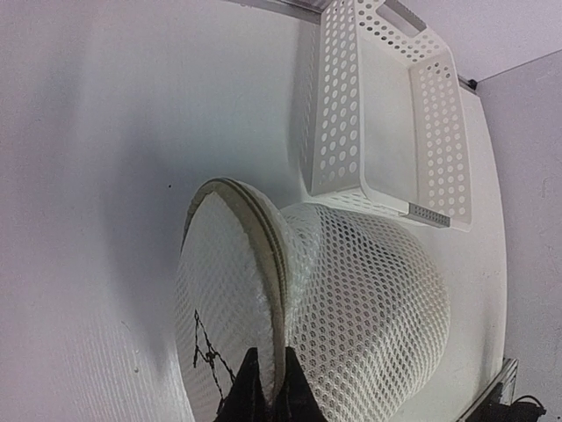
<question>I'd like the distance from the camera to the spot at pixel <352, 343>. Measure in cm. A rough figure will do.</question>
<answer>13 cm</answer>
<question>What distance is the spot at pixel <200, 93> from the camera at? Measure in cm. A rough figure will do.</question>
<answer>26 cm</answer>
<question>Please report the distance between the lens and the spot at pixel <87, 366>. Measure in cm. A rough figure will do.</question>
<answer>18 cm</answer>
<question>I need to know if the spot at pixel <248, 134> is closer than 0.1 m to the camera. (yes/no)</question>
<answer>no</answer>
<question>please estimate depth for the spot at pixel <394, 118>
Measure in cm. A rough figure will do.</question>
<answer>39 cm</answer>
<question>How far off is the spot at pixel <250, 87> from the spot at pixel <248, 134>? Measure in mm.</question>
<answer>52 mm</answer>
